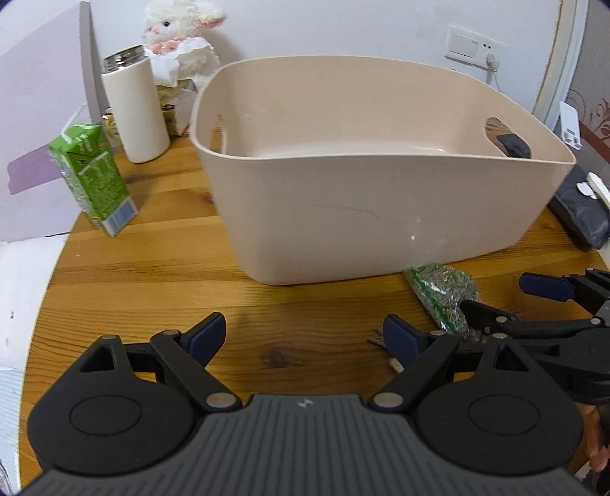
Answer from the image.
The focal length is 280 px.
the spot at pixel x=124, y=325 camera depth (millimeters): 184
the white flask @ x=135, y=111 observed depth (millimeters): 272
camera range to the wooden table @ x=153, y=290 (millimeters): 206
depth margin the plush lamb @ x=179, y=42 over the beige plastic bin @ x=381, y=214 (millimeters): 201
